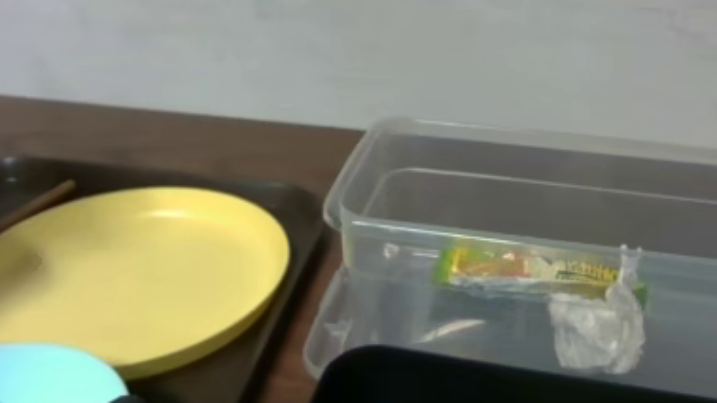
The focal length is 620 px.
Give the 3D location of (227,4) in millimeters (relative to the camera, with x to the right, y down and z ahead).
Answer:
(-117, -181, 594)

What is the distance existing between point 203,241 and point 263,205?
0.060 meters

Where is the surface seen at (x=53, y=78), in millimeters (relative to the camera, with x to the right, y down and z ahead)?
(-305, -124, 677)

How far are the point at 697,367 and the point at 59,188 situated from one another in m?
0.457

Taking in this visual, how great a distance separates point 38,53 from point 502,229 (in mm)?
522

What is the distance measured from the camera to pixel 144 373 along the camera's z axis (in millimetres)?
324

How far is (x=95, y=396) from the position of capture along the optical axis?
271 millimetres

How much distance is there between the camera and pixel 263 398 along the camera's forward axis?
31.4cm

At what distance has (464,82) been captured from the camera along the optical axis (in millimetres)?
573

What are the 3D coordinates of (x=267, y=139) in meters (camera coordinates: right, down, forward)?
(-0.083, -0.058, 0.600)

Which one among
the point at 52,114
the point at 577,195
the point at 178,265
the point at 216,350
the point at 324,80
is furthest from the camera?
the point at 52,114

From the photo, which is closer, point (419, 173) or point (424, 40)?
point (419, 173)

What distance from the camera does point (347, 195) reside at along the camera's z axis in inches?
11.94

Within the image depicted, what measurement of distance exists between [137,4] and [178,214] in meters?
0.264

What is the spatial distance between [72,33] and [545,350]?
1.853 feet

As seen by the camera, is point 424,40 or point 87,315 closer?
point 87,315

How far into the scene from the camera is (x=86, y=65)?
66.0cm

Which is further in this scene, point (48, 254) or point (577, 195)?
point (48, 254)

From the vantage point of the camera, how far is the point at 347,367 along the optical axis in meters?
0.281

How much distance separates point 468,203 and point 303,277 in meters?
0.116

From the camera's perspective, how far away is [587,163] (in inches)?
14.23

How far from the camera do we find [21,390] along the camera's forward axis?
28.5cm

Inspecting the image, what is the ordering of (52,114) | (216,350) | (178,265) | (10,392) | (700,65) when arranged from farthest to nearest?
(52,114) > (700,65) > (178,265) > (216,350) > (10,392)
